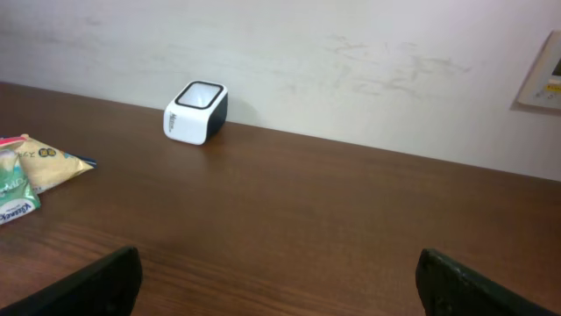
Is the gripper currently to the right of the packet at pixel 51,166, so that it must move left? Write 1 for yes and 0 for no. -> 1
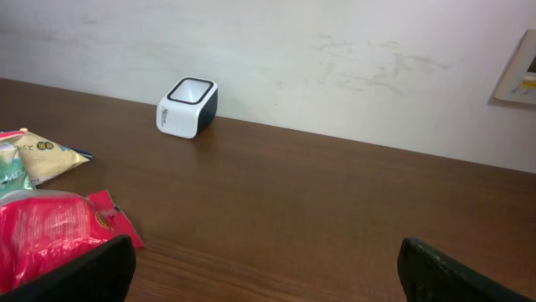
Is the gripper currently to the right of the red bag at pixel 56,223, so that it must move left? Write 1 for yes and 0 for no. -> 1
